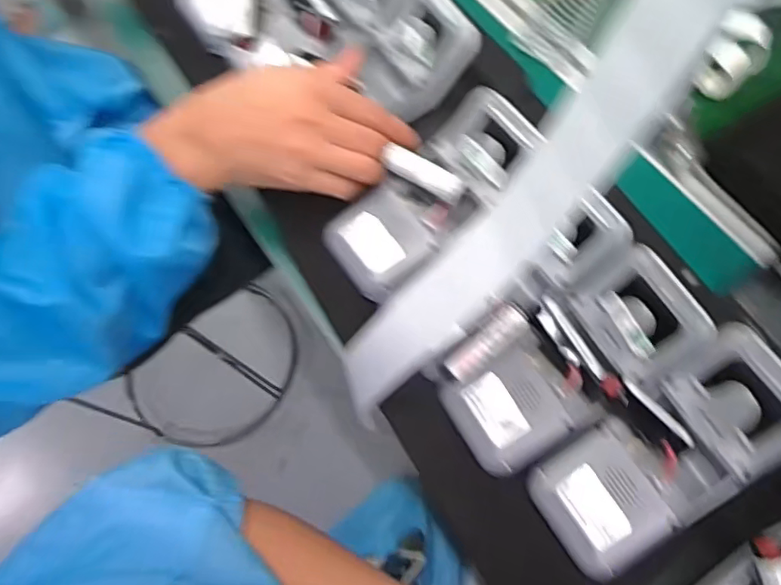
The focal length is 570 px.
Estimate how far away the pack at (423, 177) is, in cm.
41.7
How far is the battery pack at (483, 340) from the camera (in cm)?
37.3
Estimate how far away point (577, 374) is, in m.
0.356
